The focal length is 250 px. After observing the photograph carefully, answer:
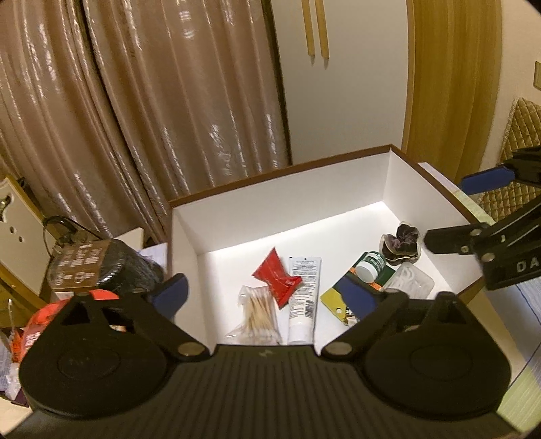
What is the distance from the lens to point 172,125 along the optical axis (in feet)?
3.653

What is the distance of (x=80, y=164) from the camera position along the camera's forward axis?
1.007 meters

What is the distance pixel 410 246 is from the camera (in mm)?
308

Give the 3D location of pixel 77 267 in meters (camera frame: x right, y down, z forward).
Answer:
(-0.267, 0.074, 0.280)

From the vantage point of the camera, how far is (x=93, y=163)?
1051 mm

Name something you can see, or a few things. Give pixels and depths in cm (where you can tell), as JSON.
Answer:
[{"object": "clear plastic case", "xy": [413, 282]}, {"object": "green bottle", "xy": [370, 265], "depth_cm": 30.0}, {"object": "dark scrunchie", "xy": [402, 243], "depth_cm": 30.8}, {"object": "dark labelled jar", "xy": [101, 260], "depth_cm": 28.8}, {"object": "yellow-green card", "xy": [333, 299], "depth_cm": 30.1}, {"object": "white tube", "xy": [304, 297], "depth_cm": 29.4}]

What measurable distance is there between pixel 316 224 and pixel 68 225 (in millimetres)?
718

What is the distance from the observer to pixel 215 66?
0.983 metres

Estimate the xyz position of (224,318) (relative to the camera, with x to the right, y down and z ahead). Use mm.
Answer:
(-54, 136, 309)

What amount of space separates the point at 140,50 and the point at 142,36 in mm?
69

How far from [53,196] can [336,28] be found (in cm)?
150.0

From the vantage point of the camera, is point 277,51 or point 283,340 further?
point 277,51

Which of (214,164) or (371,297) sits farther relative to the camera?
(214,164)

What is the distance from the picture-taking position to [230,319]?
1.005 ft

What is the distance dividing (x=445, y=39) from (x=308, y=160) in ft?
2.792

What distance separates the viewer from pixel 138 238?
96.9cm

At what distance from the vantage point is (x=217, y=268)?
0.370m

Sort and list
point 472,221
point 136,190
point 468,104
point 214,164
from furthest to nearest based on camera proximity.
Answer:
point 214,164 > point 136,190 > point 468,104 > point 472,221
